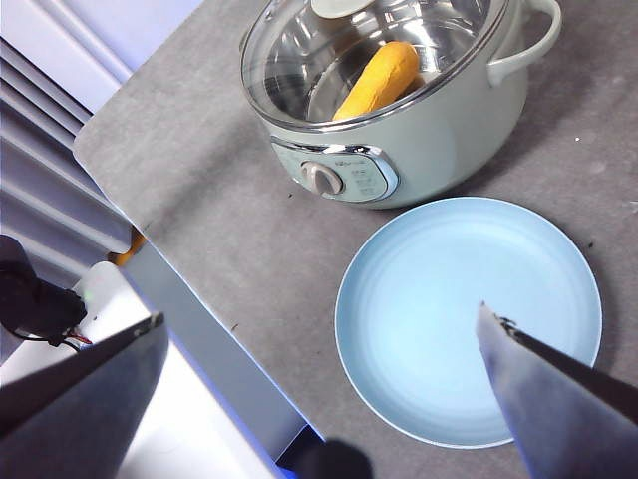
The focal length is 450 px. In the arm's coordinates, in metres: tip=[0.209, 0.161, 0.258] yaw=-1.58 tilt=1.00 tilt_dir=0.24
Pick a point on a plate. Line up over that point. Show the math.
Plate: at (469, 319)
Spot straight below the gripper: (442, 446)
Offset right in the image ~ 0.032 m
Offset up in the image ~ 0.092 m
Image right, in the arm's axes = (cos(yaw), sin(yaw)) = (cos(-1.58), sin(-1.58)) = (-0.009, -1.000)
Image up, in the arm's axes = (-sin(yaw), cos(yaw)) = (1.000, -0.009)
Move = offset right * image right + offset up * image up = 0.032 * (-0.009, -1.000) + 0.092 * (1.000, -0.009) = (0.092, -0.033) m
New position = tip + move = (0.209, 0.161) + (0.092, -0.033) = (0.301, 0.128) m
Distance to move = sqrt(0.092**2 + (-0.033)**2) = 0.098 m
Lined up before the move (within 0.02 m)? 0.098 >= 0.02, so no
